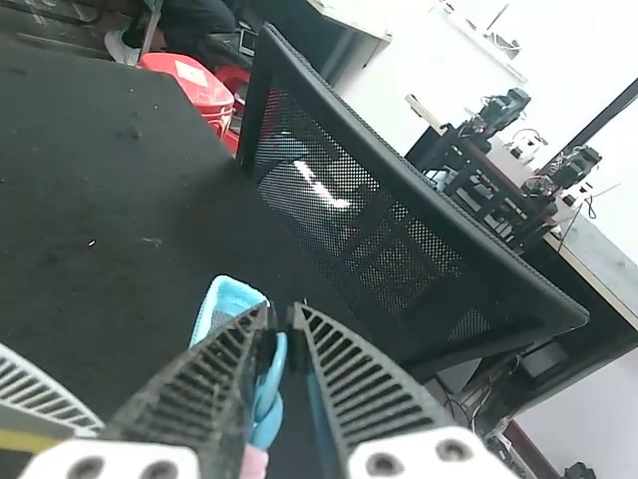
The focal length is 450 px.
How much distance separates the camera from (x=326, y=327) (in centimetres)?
11.7

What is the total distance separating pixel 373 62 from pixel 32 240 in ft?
7.662

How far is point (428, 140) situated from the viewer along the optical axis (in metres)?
1.486

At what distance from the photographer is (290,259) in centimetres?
56.1

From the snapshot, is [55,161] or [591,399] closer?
[55,161]

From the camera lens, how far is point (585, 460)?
1.413 meters

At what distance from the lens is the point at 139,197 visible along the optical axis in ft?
1.645

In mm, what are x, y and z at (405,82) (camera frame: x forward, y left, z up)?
(2326, -471, 784)

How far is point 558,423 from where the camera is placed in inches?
57.96

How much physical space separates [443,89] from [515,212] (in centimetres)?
116.6

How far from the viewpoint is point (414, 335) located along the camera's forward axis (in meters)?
0.565

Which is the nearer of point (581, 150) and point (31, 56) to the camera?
point (31, 56)

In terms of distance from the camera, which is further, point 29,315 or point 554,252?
point 554,252

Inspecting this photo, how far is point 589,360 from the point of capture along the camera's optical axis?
4.253ft

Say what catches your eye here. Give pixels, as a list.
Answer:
- turquoise pull cord (267, 383)

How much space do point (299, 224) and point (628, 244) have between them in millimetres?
1349

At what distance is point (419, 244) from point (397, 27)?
2147mm

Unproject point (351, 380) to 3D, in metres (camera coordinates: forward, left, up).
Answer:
(0.096, -0.008, -0.031)
